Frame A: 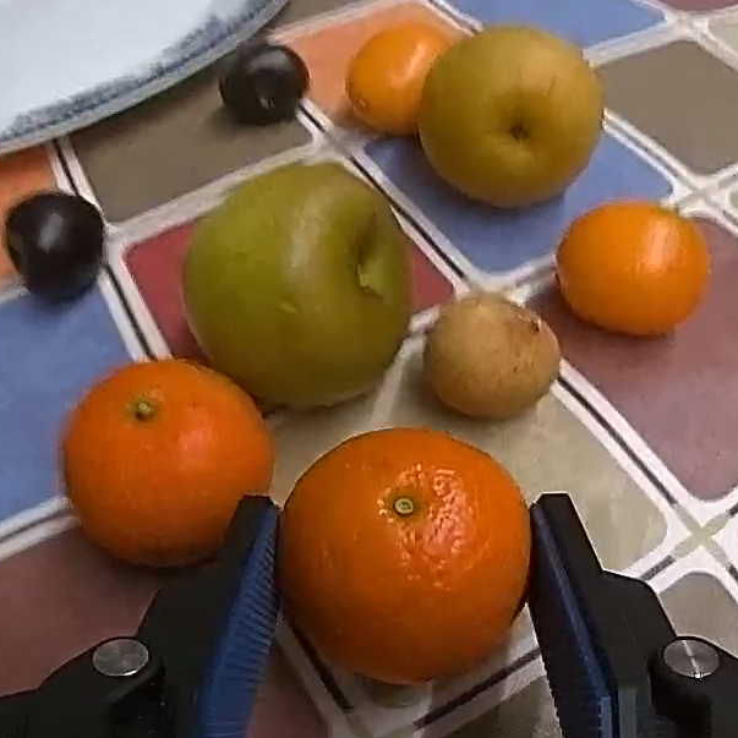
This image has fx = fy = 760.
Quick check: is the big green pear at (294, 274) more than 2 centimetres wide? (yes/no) Yes
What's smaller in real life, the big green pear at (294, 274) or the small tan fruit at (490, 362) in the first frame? The small tan fruit
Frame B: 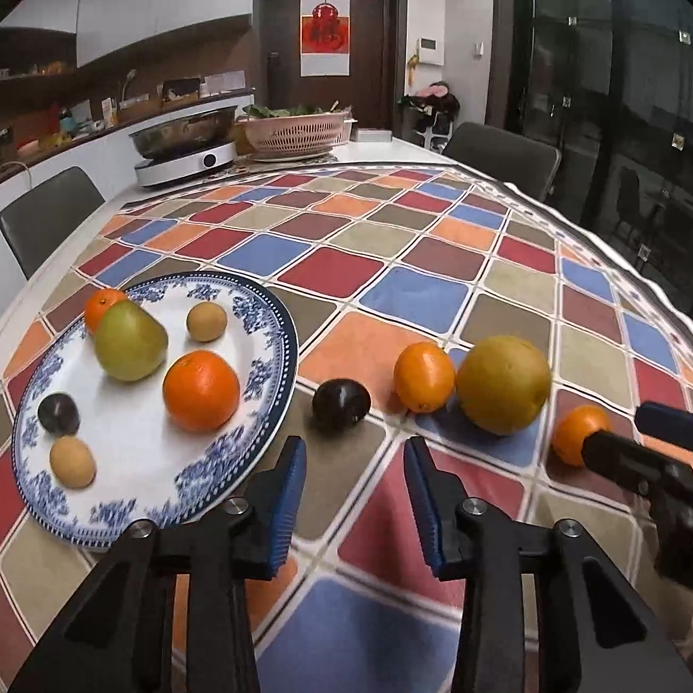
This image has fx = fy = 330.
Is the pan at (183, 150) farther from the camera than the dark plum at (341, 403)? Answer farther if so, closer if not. Farther
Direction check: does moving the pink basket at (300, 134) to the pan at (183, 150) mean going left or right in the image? Left
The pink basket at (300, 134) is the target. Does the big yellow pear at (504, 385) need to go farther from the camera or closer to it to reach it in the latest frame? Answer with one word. Farther
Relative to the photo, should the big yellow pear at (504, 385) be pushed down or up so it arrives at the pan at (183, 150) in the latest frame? Up
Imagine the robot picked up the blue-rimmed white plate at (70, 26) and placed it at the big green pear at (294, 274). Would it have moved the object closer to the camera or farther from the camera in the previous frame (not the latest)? Closer
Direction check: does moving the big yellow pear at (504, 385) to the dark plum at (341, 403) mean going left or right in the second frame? Left
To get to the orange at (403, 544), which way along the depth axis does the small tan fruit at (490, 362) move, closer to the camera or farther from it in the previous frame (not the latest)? Closer
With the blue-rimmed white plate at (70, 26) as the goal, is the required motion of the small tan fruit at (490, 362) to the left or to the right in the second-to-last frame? Left
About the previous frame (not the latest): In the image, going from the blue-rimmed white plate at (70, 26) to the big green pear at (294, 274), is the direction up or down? Down
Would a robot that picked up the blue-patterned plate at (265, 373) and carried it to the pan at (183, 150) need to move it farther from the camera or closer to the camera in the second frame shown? Farther
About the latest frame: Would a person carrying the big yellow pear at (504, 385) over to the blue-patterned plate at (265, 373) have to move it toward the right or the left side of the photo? Left
